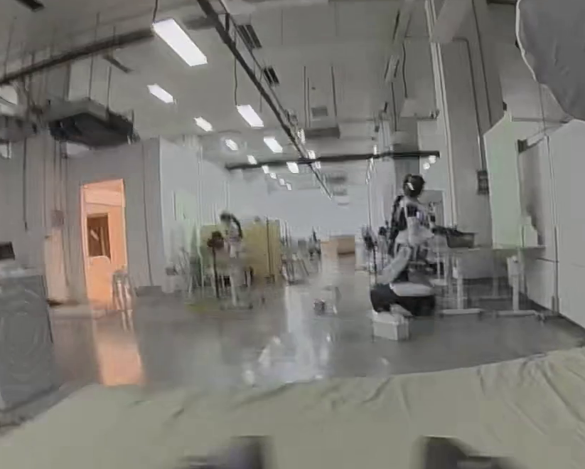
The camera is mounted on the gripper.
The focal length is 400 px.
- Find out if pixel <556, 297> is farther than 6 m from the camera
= no
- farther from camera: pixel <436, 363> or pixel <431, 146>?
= pixel <431, 146>
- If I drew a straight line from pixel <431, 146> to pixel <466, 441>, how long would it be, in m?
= 7.79
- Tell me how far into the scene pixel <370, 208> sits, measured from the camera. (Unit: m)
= 7.92
